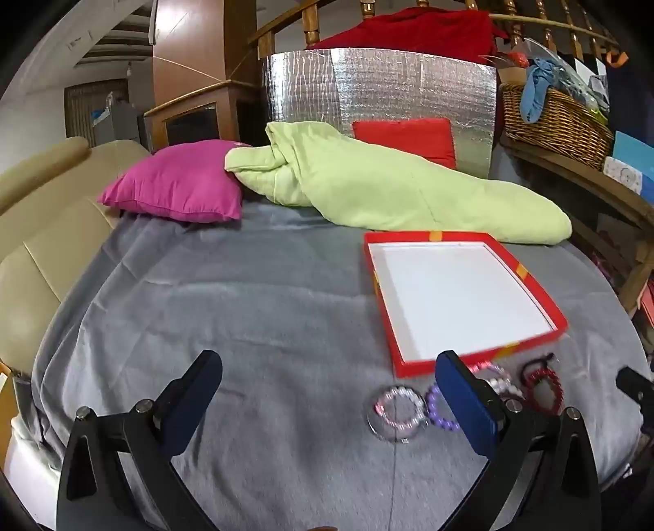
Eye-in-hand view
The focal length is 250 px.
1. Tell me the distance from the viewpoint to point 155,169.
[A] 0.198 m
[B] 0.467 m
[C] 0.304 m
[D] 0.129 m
B
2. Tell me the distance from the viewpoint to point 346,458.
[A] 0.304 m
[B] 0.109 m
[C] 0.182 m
C
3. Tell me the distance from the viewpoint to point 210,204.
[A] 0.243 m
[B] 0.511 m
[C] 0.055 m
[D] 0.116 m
B
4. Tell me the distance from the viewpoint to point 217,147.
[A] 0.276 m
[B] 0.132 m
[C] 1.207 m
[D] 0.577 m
D
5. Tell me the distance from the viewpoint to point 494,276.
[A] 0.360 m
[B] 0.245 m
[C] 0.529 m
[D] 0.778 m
A
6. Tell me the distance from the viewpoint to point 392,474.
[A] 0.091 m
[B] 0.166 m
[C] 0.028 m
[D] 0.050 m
B
